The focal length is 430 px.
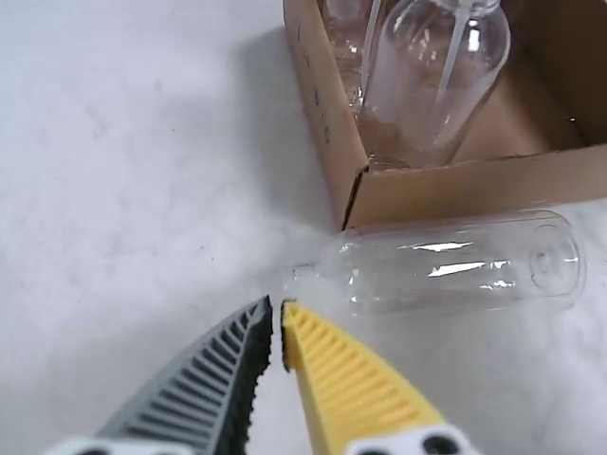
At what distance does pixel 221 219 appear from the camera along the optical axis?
194mm

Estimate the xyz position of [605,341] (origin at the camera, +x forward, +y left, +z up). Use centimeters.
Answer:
(18.1, -12.8, -4.8)

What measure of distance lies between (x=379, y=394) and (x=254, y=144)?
0.15 m

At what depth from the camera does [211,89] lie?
234 mm

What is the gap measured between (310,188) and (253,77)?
0.08 m

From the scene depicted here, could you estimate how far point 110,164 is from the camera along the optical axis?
0.670 ft

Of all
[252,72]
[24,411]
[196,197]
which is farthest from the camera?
[252,72]

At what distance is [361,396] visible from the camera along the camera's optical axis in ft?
0.30

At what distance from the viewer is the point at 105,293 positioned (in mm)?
173

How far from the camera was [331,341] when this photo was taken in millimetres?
113

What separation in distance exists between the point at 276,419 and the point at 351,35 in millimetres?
210

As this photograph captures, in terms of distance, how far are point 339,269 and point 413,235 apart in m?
0.04

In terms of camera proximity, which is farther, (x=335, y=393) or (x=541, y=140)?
(x=541, y=140)

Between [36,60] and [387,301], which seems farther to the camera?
[36,60]

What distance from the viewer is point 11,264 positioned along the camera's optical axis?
0.18 meters

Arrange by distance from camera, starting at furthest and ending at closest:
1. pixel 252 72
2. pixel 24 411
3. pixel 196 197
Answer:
pixel 252 72
pixel 196 197
pixel 24 411

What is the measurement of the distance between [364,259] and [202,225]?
0.07 m

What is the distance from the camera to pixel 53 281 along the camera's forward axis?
174mm

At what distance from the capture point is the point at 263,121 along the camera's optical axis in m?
0.23

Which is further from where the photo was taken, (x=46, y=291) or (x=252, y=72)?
(x=252, y=72)

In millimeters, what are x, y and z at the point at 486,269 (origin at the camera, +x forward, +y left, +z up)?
(193, -82, -19)

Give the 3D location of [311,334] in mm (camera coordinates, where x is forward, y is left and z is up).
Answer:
(117, -2, -29)
